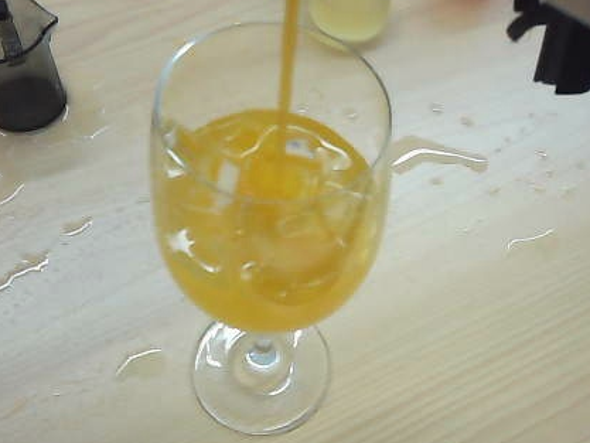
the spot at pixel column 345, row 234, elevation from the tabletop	0.17 m
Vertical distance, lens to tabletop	0.33 m
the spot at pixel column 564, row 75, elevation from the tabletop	0.21 m
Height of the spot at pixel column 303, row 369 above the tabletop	0.00 m
